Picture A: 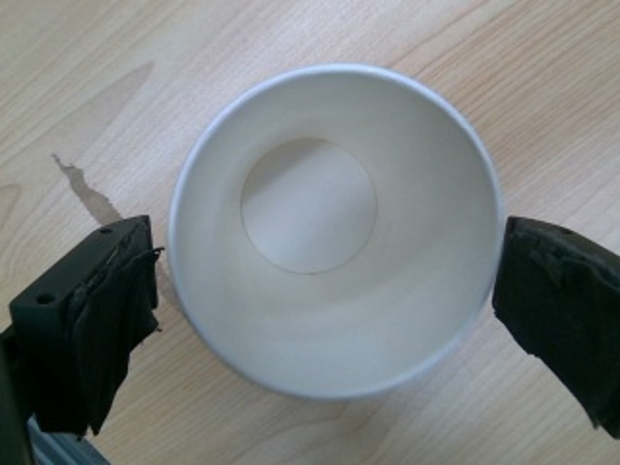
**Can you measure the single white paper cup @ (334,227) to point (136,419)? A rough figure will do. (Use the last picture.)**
about 5 inches

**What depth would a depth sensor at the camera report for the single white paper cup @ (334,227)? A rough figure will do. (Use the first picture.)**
about 7 inches

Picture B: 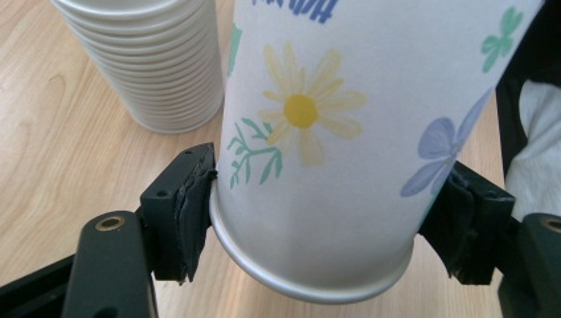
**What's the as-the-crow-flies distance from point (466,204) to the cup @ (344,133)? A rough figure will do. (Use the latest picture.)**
about 2 inches

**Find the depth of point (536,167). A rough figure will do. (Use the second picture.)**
about 9 inches

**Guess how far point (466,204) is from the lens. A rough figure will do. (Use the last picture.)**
about 3 inches

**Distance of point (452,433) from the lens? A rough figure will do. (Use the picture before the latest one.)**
about 7 inches

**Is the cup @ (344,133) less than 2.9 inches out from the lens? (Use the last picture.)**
yes

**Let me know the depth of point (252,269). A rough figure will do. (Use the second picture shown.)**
about 3 inches

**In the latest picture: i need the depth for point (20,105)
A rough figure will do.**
about 8 inches

